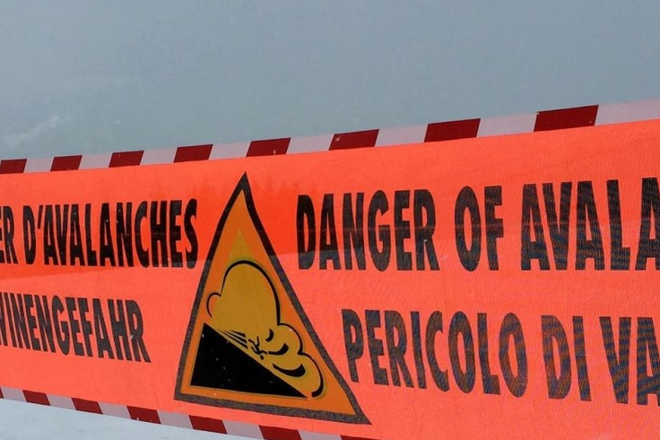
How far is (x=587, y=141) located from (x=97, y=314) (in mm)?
2626

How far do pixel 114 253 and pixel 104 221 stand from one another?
0.57 ft

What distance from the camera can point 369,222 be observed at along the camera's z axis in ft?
11.2

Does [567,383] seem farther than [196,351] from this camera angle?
No

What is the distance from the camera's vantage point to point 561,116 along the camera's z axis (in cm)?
311

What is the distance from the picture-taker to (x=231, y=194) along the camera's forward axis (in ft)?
11.9

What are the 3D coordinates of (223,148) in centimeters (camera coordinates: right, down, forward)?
(-51, -34, 370)

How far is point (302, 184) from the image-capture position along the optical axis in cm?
350

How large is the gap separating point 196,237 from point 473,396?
1.52 m

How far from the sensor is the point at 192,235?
12.3 feet

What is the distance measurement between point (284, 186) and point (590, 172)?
1319mm

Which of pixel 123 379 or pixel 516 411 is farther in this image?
pixel 123 379

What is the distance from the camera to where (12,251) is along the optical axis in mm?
4345

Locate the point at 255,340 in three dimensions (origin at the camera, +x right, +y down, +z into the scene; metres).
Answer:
(-0.36, 0.59, 3.66)

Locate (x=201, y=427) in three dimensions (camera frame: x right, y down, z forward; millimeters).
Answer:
(-663, 1063, 3832)

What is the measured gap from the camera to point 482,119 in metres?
3.25

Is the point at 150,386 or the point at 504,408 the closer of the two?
the point at 504,408

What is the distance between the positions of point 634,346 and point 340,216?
52.5 inches

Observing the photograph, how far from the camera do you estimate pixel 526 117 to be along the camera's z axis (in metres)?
3.17

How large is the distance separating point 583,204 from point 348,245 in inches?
39.7

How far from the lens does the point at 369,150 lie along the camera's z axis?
11.2ft
